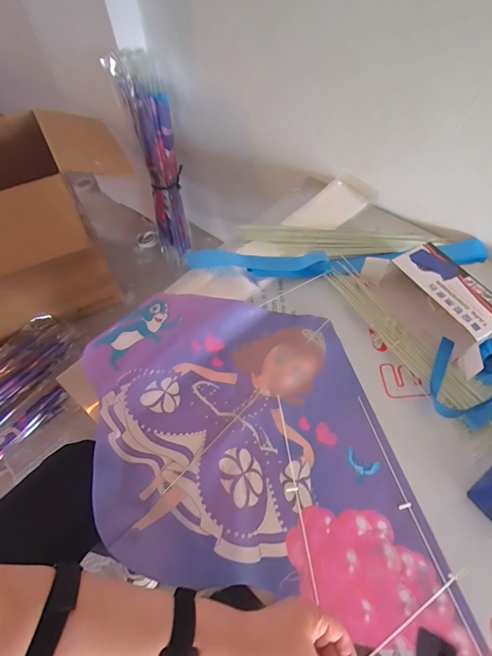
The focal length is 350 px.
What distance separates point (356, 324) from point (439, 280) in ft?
0.550

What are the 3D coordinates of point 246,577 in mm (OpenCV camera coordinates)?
(1, 334, 464)

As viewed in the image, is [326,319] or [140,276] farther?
[140,276]

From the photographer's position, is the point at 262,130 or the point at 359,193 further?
the point at 262,130

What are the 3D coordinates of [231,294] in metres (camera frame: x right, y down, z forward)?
(-0.029, -0.069, 0.705)

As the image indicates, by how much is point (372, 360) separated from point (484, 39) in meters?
0.570

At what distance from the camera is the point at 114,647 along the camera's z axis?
11.78 inches

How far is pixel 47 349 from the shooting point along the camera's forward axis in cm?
111.2

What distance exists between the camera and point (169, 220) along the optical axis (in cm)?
123.8

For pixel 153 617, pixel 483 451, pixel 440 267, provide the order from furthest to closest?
pixel 440 267 > pixel 483 451 > pixel 153 617

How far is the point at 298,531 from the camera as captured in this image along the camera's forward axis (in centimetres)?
49.2

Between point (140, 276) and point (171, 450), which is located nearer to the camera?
point (171, 450)

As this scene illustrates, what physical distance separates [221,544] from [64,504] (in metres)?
0.247

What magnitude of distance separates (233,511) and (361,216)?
2.303 ft

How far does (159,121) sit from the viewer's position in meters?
1.059

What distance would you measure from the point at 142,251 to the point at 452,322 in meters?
1.181

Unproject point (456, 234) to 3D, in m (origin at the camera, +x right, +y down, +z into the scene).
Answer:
(0.478, -0.212, 0.785)

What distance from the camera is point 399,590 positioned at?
455 mm

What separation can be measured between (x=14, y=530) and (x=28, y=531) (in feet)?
0.059

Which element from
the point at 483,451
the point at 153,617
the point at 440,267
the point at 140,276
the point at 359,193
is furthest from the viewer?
the point at 140,276

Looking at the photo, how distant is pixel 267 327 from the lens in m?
0.674

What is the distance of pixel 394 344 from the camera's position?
25.37 inches

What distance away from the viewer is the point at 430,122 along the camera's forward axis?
72.1 cm
